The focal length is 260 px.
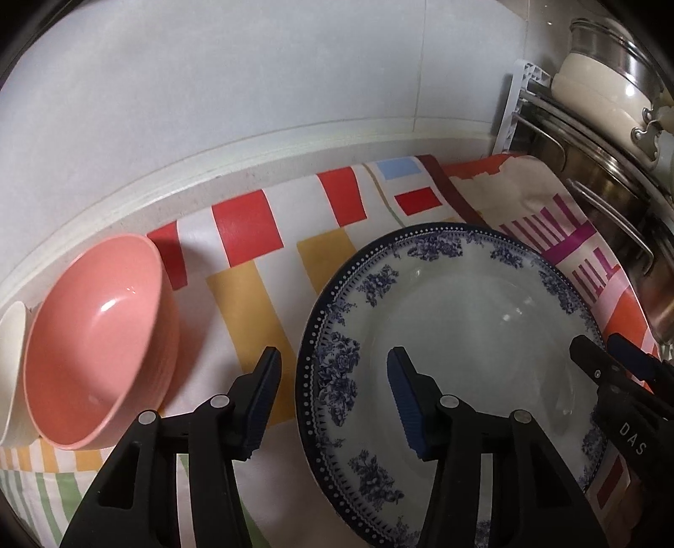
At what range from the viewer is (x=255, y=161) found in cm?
18.4

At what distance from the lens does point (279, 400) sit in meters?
0.118

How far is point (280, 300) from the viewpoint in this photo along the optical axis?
0.507ft

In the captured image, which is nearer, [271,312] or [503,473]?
[503,473]

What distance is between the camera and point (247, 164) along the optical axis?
182 millimetres

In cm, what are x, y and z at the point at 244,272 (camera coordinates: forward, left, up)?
(16.8, 6.0, 0.9)

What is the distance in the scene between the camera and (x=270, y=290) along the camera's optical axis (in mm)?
159

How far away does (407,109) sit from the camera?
20.8 centimetres

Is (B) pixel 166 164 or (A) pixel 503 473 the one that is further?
(B) pixel 166 164

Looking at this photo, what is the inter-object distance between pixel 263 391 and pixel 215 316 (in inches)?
3.10

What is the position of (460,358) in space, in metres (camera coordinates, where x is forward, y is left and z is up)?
(0.130, -0.072, -0.041)

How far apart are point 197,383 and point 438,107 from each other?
324mm

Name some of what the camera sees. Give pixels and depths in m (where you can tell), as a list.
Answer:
- white tiled wall [252,76]: 0.138 m
- pink bowl [97,345]
- white bowl [10,371]

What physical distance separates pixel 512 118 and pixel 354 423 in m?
0.355

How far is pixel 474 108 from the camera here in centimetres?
22.5

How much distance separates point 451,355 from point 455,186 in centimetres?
17.3

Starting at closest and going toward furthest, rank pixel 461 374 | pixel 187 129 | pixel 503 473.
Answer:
pixel 503 473, pixel 461 374, pixel 187 129

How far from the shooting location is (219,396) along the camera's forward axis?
76 mm
